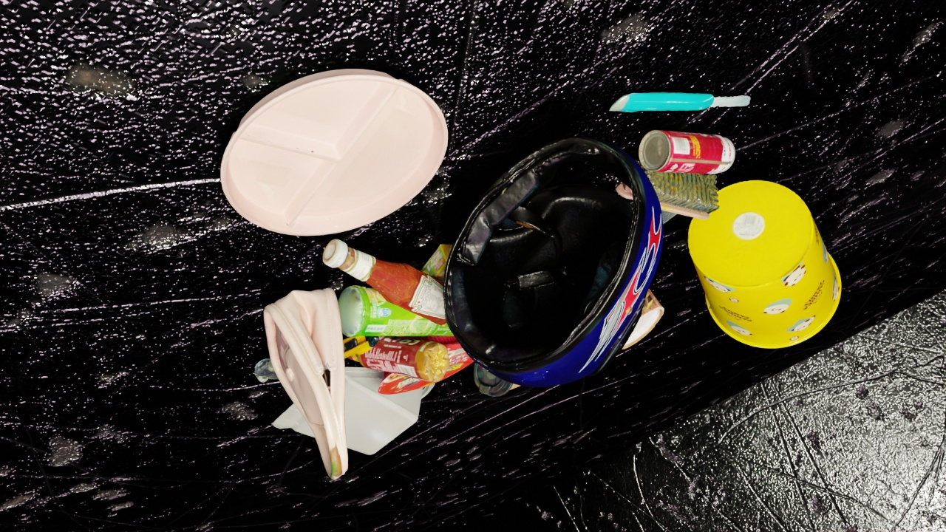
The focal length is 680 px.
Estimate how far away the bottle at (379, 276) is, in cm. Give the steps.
Opposite edges: (324, 248), (444, 308)
Physical size ≈ 17.5 cm
Apparent size = √((444 − 324)² + (308 − 248)²) = 134 px
Depth = focal length × physical size ÷ apparent size = 680 × 17.5 ÷ 134 = 88.8 cm
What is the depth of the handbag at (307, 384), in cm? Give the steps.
Opposite edges: (307, 290), (332, 479)
Physical size ≈ 25.4 cm
Apparent size = √((332 − 307)² + (479 − 290)²) = 191 px
Depth = focal length × physical size ÷ apparent size = 680 × 25.4 ÷ 191 = 90.4 cm
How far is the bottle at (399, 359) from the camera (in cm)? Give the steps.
Opposite edges: (351, 357), (443, 378)
Physical size ≈ 14.1 cm
Apparent size = √((443 − 351)² + (378 − 357)²) = 94 px
Depth = focal length × physical size ÷ apparent size = 680 × 14.1 ÷ 94 = 102.0 cm
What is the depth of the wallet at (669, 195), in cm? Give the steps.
Opposite edges: (620, 189), (714, 198)
Physical size ≈ 14.3 cm
Apparent size = √((714 − 620)² + (198 − 189)²) = 94 px
Depth = focal length × physical size ÷ apparent size = 680 × 14.3 ÷ 94 = 103.4 cm
